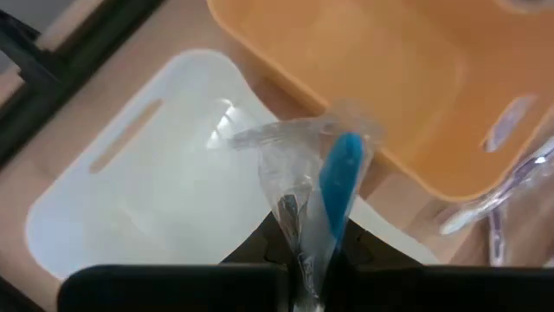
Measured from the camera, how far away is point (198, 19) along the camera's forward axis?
215 millimetres

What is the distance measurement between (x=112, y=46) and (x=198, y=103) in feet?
0.24

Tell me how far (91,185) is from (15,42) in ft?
0.34

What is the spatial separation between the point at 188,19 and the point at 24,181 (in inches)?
6.84

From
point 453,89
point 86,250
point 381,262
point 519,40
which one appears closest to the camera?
point 381,262

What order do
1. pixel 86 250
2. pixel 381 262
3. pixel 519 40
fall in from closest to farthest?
pixel 381 262 < pixel 519 40 < pixel 86 250

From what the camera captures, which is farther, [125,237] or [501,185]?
[501,185]

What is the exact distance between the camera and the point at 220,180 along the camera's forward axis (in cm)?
22.0

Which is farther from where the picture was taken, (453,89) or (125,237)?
(453,89)

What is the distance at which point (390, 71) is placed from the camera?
9.11 inches

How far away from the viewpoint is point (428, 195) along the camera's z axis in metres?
0.24

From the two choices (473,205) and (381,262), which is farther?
(473,205)

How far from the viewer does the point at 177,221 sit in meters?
0.22

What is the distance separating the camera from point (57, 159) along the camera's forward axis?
0.688ft

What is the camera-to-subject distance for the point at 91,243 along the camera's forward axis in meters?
0.21

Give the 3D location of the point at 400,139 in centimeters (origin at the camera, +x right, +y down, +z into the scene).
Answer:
(10.2, -1.6, 23.4)

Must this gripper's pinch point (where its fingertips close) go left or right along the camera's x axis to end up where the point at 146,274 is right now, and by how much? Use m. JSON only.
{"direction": "left", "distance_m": 0.026}

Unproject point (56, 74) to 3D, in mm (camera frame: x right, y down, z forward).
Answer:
(-151, -57, 188)

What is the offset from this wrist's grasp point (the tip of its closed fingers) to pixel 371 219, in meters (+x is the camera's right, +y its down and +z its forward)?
(0.069, 0.033, 0.129)

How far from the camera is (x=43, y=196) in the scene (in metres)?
0.21

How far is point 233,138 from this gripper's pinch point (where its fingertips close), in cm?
12.5

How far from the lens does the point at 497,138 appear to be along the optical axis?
0.597 feet

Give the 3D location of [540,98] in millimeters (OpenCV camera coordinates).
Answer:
(164, -38, 174)

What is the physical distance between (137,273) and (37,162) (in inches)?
9.45

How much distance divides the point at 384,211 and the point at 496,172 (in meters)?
0.09

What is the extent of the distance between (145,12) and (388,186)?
0.23m

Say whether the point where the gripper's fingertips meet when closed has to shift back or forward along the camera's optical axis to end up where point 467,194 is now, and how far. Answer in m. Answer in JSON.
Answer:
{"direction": "forward", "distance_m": 0.053}
